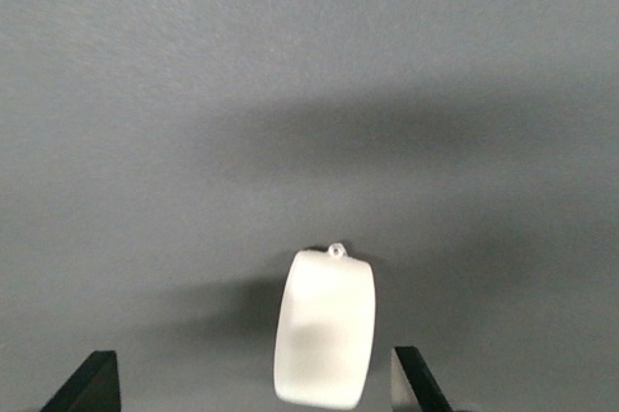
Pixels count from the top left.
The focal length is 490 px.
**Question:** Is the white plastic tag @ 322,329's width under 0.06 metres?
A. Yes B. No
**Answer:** A

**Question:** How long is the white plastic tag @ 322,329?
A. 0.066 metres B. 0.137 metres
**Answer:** A

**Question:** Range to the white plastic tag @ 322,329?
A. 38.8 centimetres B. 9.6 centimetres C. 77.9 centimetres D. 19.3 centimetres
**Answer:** D

